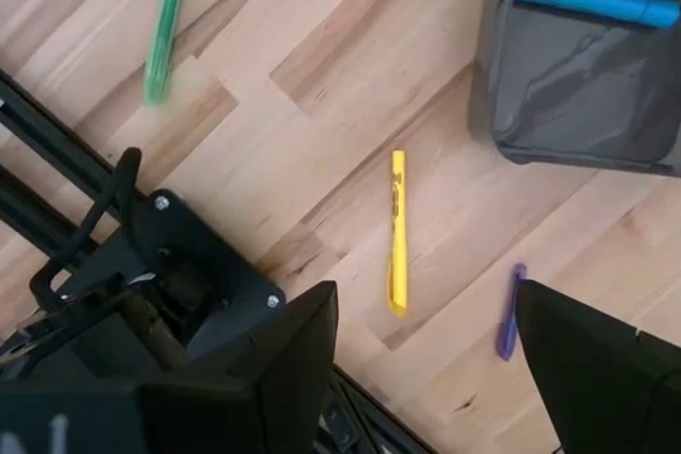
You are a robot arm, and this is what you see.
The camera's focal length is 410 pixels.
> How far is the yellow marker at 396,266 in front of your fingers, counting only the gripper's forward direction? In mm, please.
209 mm
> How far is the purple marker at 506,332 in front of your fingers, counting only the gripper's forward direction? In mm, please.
214 mm
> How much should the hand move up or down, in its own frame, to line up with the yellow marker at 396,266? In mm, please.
down: 87 mm
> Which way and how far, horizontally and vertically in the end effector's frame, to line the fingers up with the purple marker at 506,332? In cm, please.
right: 9 cm, down: 15 cm
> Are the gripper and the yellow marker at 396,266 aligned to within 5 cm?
no
